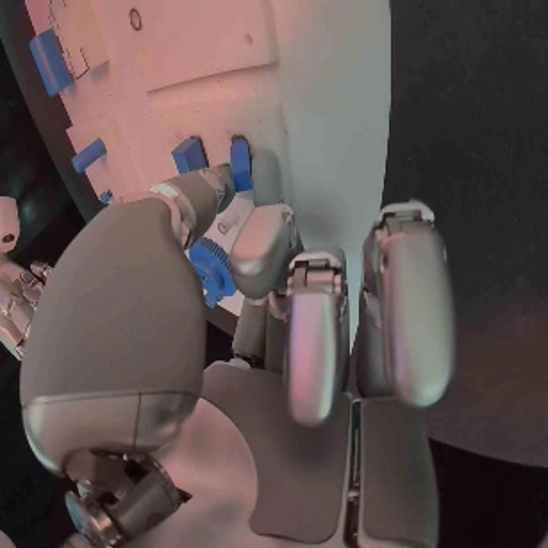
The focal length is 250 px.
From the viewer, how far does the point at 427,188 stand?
0.113 meters

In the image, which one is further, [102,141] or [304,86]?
[102,141]

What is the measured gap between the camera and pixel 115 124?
188mm

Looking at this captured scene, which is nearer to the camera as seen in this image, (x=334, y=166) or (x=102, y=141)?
(x=334, y=166)

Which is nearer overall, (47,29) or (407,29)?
(407,29)

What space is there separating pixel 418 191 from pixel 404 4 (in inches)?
2.88

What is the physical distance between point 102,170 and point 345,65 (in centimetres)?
30.3

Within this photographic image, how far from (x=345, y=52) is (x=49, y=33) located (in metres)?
0.284

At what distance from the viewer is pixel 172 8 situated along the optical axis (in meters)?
0.093

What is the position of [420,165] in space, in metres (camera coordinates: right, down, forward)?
(0.075, -0.040, 0.107)

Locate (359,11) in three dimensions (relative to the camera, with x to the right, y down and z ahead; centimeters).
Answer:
(4.1, -8.3, 7.5)

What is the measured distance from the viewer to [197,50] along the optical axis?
10.7cm

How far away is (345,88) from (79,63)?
21.0cm

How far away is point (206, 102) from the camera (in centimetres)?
13.3

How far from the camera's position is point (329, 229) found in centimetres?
15.9

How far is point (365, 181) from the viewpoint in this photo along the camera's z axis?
0.418ft

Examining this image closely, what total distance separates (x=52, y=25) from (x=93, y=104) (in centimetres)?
8.5

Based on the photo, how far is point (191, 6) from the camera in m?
0.090

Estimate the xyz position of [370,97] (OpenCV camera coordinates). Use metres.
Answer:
(0.047, -0.062, 0.097)

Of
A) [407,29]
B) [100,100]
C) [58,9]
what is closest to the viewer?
[407,29]

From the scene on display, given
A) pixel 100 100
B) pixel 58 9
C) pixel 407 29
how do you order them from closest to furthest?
1. pixel 407 29
2. pixel 58 9
3. pixel 100 100

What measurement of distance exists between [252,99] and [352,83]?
0.055 meters

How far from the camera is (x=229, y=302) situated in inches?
11.08
